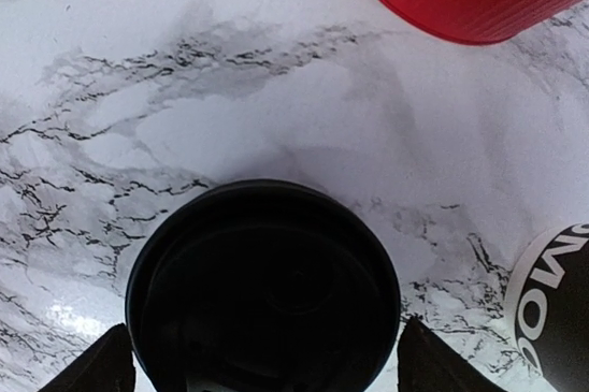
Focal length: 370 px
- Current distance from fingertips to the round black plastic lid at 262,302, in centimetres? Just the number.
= 1.6
